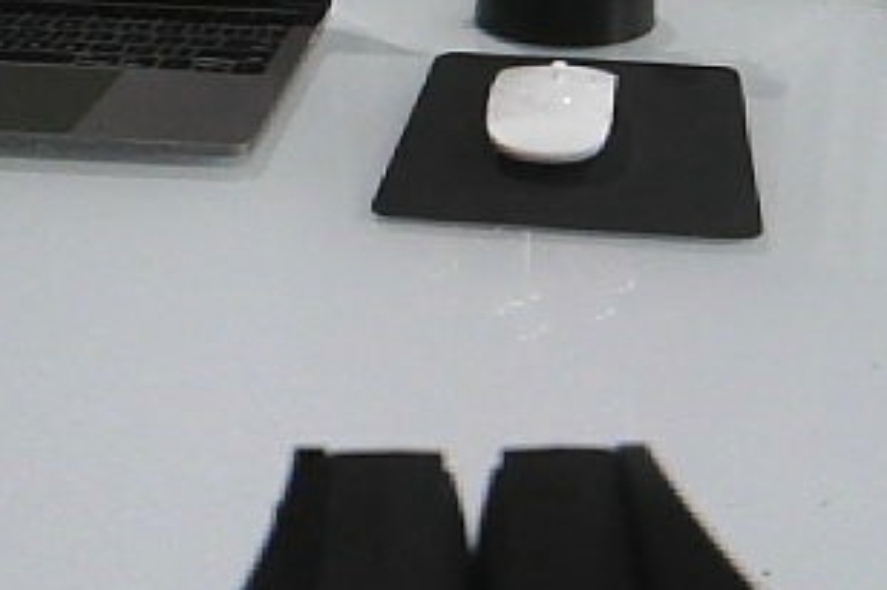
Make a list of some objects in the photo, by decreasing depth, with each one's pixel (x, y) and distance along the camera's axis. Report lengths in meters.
1. black mouse pad: [675, 159]; 0.643 m
2. white computer mouse: [563, 110]; 0.641 m

